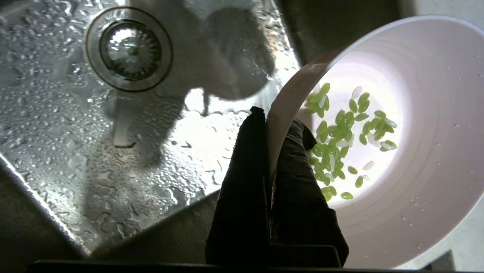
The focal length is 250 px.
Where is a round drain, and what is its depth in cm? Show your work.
Location: (128, 43)
Opposite edges: (86, 49), (172, 49)
Span in pixels = 172 - 86 = 86 px
Physical span ~ 11.4 cm
Distance from the camera = focal length * physical span / span in pixels = 250 * 11.4 / 86 = 33.1 cm
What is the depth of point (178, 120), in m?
0.396
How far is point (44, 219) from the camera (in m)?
0.386
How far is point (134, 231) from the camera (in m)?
0.427
